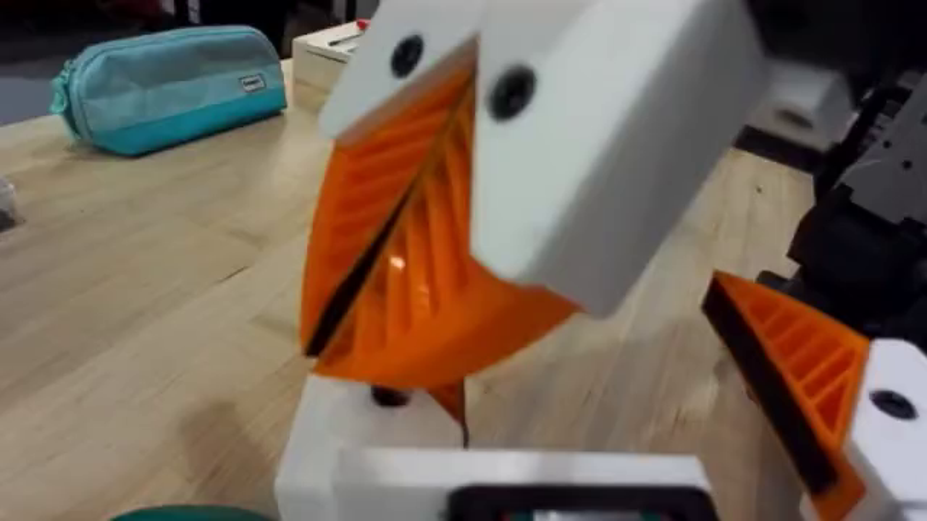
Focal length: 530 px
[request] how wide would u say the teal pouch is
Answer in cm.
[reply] 10.3 centimeters
